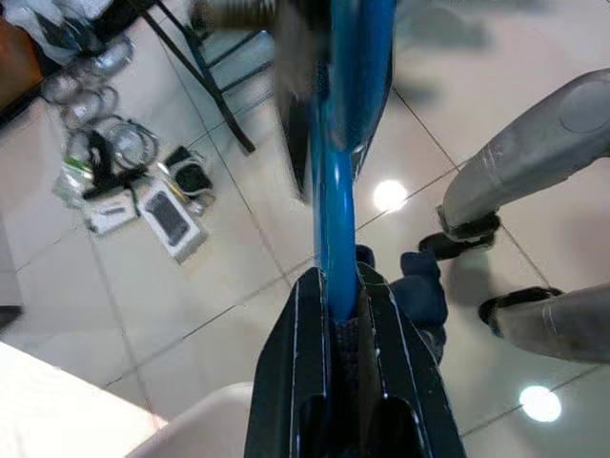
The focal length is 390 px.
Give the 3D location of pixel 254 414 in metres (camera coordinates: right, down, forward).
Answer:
(-0.009, 0.032, 0.066)

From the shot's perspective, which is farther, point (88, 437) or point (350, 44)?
point (88, 437)

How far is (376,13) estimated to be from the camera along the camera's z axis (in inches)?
2.40

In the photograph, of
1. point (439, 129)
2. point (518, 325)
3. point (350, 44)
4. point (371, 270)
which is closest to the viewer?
point (350, 44)

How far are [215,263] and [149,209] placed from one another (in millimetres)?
237

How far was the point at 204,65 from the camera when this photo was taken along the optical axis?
1.069 metres

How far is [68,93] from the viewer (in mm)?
1235

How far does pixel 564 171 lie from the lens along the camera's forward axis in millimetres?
432

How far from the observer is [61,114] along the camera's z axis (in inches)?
48.04

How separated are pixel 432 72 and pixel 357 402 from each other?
3.581ft

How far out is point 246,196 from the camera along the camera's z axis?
1.047m

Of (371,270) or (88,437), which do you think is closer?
(371,270)

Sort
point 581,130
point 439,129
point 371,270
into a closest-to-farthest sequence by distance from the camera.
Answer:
point 371,270 < point 581,130 < point 439,129

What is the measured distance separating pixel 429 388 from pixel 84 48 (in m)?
1.493

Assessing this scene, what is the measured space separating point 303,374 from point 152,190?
1.088 m

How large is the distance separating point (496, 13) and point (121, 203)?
1.143m

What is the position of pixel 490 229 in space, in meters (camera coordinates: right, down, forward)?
(0.349, 0.004, 0.736)

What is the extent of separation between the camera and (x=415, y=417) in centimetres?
6.1

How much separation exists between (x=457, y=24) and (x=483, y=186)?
28.30 inches

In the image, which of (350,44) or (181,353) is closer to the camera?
(350,44)

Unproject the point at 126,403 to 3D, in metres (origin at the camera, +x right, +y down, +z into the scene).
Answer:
(-0.473, 0.455, 0.983)

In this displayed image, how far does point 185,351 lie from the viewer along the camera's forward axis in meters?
0.981

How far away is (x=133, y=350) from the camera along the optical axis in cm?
100.7
